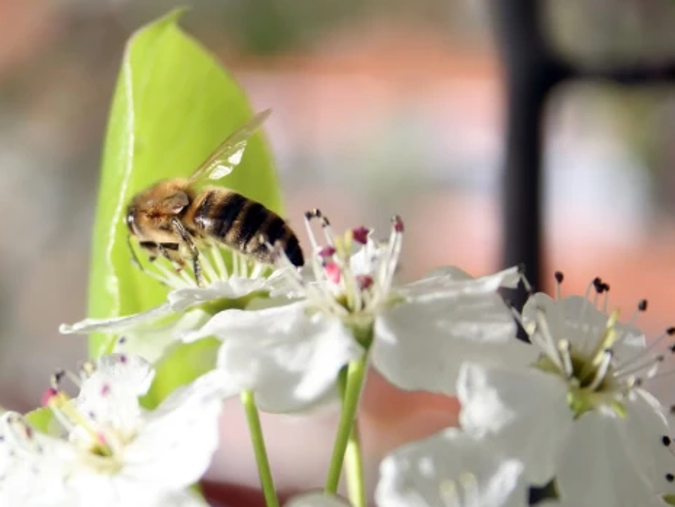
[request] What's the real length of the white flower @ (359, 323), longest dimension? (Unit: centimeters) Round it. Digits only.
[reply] 2
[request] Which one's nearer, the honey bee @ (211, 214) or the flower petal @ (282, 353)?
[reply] flower petal
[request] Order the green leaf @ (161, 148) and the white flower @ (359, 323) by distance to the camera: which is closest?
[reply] white flower
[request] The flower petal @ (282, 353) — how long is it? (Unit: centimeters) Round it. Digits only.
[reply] 1
